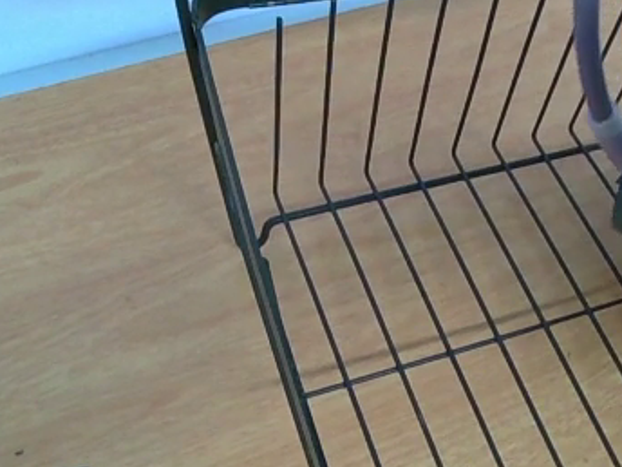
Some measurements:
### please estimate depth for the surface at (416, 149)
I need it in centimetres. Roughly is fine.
44 cm.

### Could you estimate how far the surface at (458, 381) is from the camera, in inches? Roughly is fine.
14 in.

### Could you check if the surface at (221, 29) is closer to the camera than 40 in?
Yes.

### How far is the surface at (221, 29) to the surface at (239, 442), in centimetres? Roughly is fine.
29 cm.

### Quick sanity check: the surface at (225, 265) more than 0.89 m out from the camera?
No.

